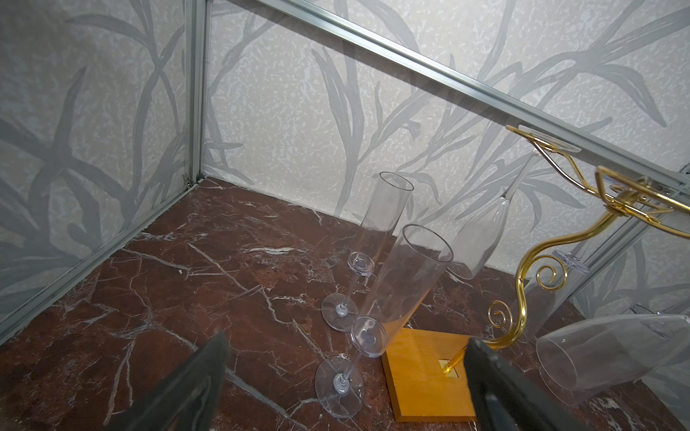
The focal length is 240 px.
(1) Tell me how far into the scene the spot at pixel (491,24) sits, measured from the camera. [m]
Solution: Close to 0.498 m.
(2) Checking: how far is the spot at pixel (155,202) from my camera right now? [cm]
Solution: Roughly 53.9 cm from the viewpoint.
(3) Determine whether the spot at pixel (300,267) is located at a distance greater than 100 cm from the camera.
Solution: no
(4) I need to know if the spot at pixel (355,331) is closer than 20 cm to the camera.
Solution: no
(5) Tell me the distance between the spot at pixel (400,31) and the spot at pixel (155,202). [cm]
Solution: ~63.5 cm
